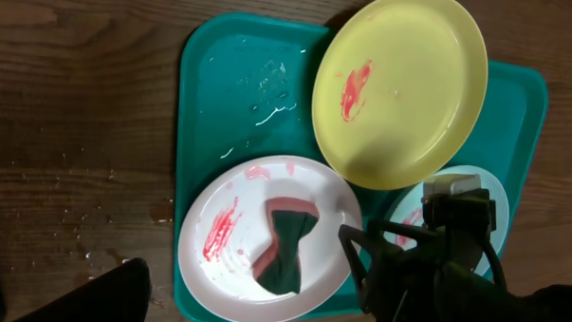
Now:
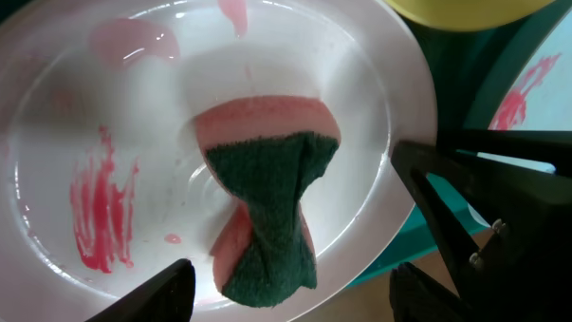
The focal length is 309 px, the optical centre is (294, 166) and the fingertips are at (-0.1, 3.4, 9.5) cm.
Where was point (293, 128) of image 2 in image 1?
[302, 209]
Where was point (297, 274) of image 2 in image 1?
[293, 278]
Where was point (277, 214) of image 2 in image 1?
[291, 241]
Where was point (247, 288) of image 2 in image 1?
[269, 280]
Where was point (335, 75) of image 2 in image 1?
[320, 195]
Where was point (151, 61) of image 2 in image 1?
[259, 179]
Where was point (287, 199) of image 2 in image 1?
[296, 236]
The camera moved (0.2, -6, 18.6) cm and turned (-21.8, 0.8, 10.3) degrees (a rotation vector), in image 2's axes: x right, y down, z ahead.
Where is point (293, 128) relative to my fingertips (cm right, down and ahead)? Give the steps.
Match in image 1: (302, 209)
Lens distortion: small
Without the rotation = (302, 209) rotated by (21.8, -0.8, -10.3) degrees = (295, 89)
Shift in y = 89 − 128 = -39 px
Pixels from centre = 89 − 166 = -77 px
Depth = (focal length × move down − pixels from centre × move ahead) / shift = (309 × (-6) − (-77) × 18.6) / (-39) = (-1854 − (-1432.2)) / (-39) = -421.8 / (-39) = 10.8 cm
Right of the camera = (x − centre x) × depth / focal length = (293 − 294) × 10.8 / 309 = 0.0 cm
Down from the camera = (y − centre y) × depth / focal length = (128 − 166) × 10.8 / 309 = -1.3 cm
From the fingertips = (right, down, depth) − fingertips = (0.0, -1.3, 10.8) − (-0.1, 3.4, 9.5) = (0.1, -4.7, 1.3) cm
Would the fingertips close on that exact spot? no
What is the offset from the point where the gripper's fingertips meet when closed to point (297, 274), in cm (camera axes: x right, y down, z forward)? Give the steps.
Match in image 1: (293, 278)
Lens distortion: small
Without the rotation = (293, 278) rotated by (21.8, -0.8, -10.3) degrees = (297, 155)
Shift in y = 155 − 274 = -119 px
Pixels from centre = 155 − 166 = -11 px
Depth = (focal length × move down − pixels from centre × move ahead) / shift = (309 × (-6) − (-11) × 18.6) / (-119) = (-1854 − (-204.6)) / (-119) = -1649.4 / (-119) = 13.9 cm
Right of the camera = (x − centre x) × depth / focal length = (297 − 294) × 13.9 / 309 = 0.1 cm
Down from the camera = (y − centre y) × depth / focal length = (274 − 166) × 13.9 / 309 = 4.9 cm
From the fingertips = (right, down, depth) − fingertips = (0.1, 4.9, 13.9) − (-0.1, 3.4, 9.5) = (0.2, 1.5, 4.4) cm
Would the fingertips close on that exact spot? no
